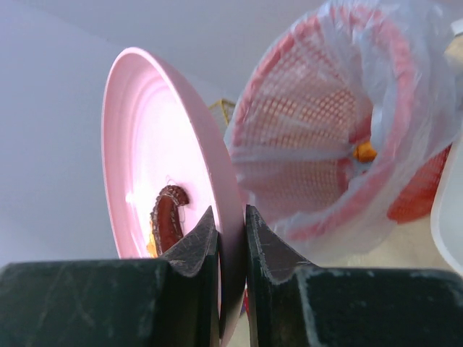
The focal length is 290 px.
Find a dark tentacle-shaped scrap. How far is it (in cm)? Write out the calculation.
Pixel: (166, 217)
Opposite edges: (151, 218), (179, 222)
Size in the image = sqrt((179 - 151)**2 + (222 - 218)**2) = 28 px
Physical size ~ 2.0 cm
Distance from the camera = focal length * physical size / size in the image = 290 * 2.0 / 28 = 20.7 cm
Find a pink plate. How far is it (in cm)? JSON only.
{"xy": [155, 166], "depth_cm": 22.4}
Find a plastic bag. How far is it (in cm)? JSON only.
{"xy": [340, 144], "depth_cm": 47.1}
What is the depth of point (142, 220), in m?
0.253
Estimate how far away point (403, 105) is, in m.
0.209
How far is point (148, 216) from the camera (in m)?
0.243
